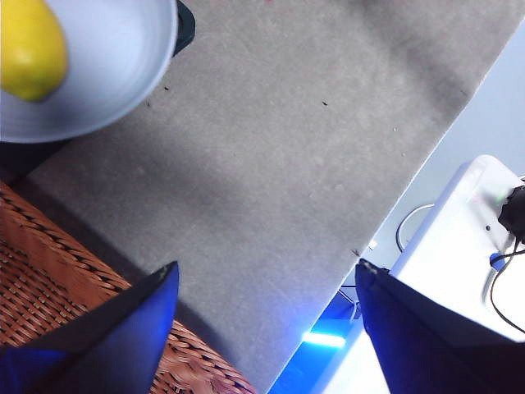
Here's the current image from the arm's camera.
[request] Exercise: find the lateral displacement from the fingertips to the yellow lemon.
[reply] left 184 mm
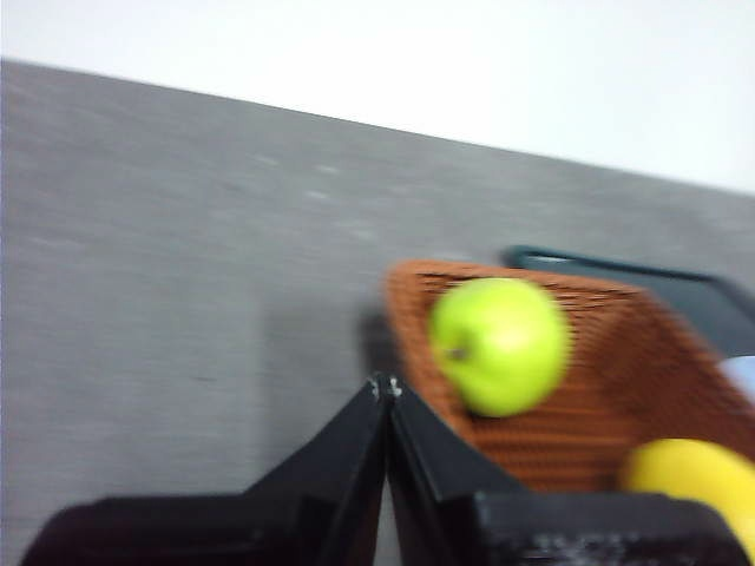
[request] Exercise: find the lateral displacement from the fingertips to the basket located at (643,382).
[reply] right 159 mm
